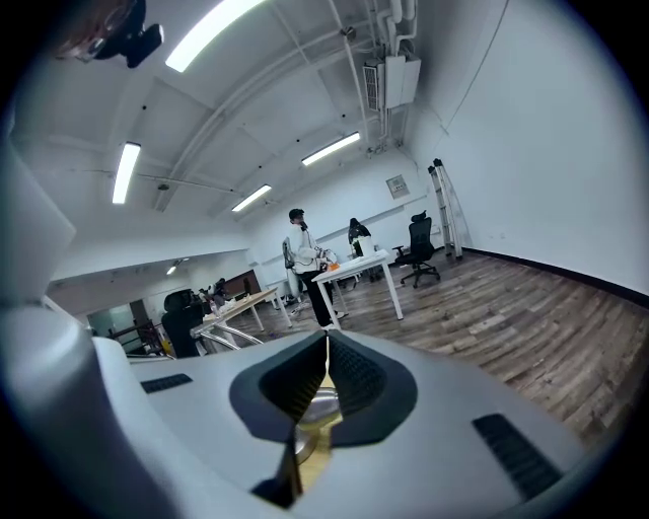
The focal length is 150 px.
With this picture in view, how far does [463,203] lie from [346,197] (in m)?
2.826

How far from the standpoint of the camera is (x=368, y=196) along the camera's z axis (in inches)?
152.80

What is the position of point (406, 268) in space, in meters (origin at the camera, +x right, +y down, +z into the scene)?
(1.852, 0.320, 3.230)

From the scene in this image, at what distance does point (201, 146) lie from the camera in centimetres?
192.4

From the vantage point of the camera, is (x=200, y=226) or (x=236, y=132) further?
(x=200, y=226)

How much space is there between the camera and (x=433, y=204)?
3.253 metres

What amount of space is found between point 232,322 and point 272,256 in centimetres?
246.3

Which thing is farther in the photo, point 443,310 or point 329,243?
point 329,243

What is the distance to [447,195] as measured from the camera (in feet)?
7.656

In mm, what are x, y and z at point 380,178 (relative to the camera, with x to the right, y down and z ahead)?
(1498, -2021, 3717)

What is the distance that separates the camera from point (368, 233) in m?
3.343

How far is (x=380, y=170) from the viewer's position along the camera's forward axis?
3.682 m

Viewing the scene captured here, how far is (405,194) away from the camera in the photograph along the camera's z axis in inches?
140.43

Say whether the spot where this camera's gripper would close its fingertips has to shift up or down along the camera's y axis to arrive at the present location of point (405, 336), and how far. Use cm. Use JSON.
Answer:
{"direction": "down", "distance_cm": 73.6}

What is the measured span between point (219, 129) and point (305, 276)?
8.994ft

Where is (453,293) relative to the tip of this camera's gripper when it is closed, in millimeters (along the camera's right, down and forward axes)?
(1572, 426, 1392)

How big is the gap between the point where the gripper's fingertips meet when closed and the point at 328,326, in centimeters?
204.9

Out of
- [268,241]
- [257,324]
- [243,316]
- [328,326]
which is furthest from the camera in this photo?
[268,241]

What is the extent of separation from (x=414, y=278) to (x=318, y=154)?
9.684 feet

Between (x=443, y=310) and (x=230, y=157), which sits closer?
(x=443, y=310)

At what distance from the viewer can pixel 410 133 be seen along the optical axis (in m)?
2.719

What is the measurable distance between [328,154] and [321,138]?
1.766 ft

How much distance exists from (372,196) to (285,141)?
2.522m

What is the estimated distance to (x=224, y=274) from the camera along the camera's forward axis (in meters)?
5.436

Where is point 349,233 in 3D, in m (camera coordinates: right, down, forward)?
(0.550, -0.463, 3.386)

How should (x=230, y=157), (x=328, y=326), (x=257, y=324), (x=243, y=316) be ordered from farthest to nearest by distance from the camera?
(x=243, y=316), (x=257, y=324), (x=230, y=157), (x=328, y=326)

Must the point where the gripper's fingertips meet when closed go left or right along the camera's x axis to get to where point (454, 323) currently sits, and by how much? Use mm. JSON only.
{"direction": "right", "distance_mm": 1188}
